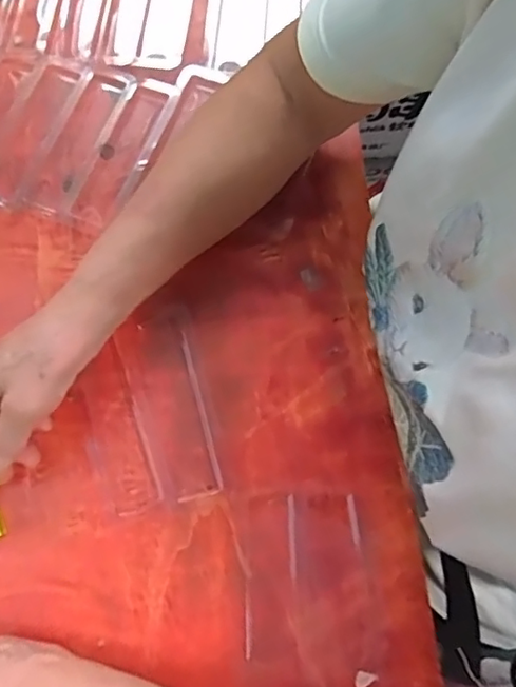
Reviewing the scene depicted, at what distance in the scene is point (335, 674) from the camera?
1.326 feet

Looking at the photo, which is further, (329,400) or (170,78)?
(170,78)

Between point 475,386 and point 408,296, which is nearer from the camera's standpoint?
point 475,386

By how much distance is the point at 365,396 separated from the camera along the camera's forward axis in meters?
0.44

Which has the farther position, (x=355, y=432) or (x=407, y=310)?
(x=355, y=432)

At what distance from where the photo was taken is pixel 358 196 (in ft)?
1.57

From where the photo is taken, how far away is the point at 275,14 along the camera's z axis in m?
0.54

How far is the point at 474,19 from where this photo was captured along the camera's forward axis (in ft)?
0.95

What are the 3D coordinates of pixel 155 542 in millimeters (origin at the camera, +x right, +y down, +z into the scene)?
(-67, 128, 416)

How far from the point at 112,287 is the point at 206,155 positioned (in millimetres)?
100

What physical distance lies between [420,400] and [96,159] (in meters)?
0.30

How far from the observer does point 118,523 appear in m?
0.42

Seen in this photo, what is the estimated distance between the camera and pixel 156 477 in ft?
1.39

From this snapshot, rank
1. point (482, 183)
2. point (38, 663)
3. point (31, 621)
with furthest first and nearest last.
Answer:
point (31, 621), point (38, 663), point (482, 183)

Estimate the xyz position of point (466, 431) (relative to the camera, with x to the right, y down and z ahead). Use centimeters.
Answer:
(10.2, 4.3, 32.2)

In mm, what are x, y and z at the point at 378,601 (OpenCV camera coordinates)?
(75, 160, 416)

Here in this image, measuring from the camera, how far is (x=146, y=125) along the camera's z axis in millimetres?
486

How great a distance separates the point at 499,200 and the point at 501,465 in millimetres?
120

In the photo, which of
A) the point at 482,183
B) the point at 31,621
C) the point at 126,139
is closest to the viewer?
the point at 482,183

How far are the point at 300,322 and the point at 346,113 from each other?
14.7 centimetres

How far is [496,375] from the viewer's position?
0.30 m

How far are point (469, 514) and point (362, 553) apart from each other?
103 mm
